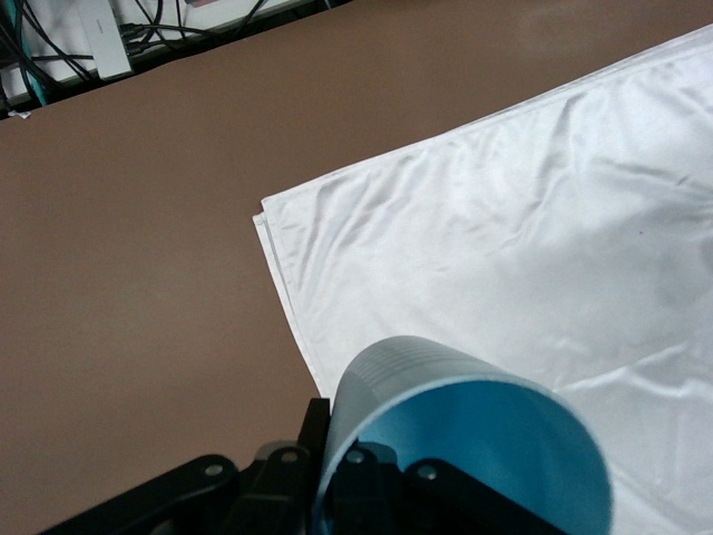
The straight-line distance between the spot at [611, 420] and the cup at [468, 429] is forty-seven centimetres.
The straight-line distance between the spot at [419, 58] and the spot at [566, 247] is twenty-nine centimetres.
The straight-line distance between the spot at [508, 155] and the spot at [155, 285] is forty-six centimetres.
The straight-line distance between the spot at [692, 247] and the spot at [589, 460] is fifty-three centimetres.
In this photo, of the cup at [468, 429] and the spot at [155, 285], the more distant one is the spot at [155, 285].
